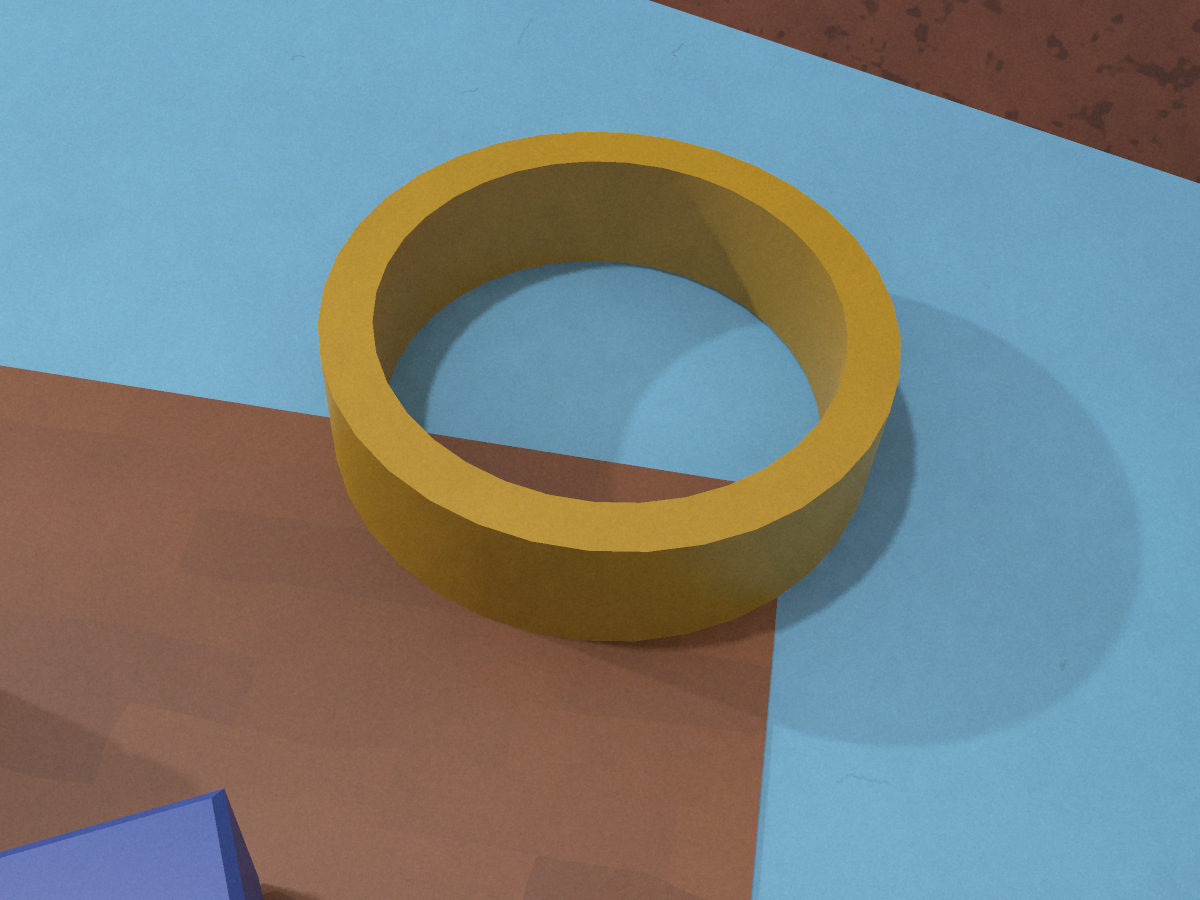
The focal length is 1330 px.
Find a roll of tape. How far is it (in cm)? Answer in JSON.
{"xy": [630, 221], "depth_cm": 24.8}
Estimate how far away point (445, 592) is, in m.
0.21
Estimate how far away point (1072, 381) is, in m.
0.24
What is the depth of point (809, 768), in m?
0.19
